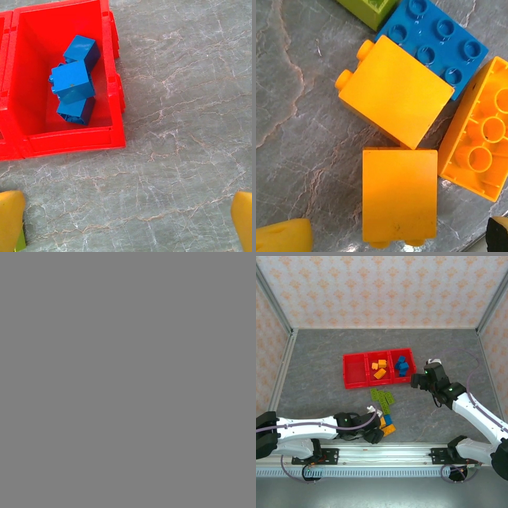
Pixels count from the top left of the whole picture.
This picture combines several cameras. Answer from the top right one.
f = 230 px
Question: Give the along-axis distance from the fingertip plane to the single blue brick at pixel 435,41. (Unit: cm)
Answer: 5.1

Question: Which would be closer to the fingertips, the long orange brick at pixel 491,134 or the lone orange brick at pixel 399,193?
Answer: lone orange brick

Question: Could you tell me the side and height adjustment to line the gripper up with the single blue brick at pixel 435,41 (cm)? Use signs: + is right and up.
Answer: (+1.8, +6.7)

